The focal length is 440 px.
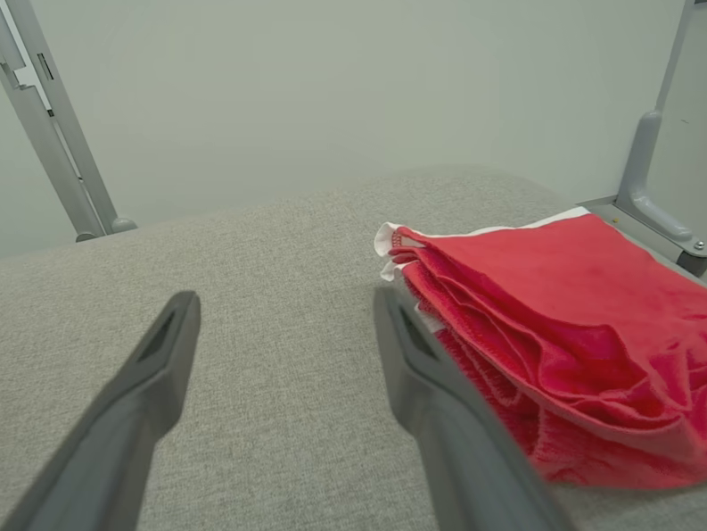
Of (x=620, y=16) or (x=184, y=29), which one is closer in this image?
(x=184, y=29)

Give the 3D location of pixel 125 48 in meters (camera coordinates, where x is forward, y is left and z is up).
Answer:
(0.553, 0.308, 0.298)

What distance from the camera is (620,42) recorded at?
77.1cm

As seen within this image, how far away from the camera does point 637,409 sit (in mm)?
148

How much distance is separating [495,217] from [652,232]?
72.6 centimetres

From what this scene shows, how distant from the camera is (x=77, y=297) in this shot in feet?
0.96

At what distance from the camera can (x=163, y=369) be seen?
7.8cm

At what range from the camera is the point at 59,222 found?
636 millimetres

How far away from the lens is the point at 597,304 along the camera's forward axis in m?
0.21

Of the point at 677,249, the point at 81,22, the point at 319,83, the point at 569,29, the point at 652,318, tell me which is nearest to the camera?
the point at 652,318

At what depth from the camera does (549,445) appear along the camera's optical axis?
166 millimetres

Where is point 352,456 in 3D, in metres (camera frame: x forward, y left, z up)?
(0.194, 0.001, -0.083)

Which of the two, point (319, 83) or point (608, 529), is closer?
point (608, 529)

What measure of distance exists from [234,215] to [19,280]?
191mm

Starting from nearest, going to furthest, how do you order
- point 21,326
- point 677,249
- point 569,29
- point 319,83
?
point 21,326, point 319,83, point 569,29, point 677,249

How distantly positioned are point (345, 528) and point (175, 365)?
0.409 ft

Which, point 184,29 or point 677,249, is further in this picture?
point 677,249

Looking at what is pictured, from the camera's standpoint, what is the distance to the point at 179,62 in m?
0.59

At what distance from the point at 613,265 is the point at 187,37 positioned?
0.57 meters

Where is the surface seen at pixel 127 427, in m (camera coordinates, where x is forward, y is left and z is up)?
(0.066, 0.037, -0.027)

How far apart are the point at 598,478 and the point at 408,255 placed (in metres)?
0.12

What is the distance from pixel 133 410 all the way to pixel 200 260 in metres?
0.27

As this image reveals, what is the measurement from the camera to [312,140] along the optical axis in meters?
0.71
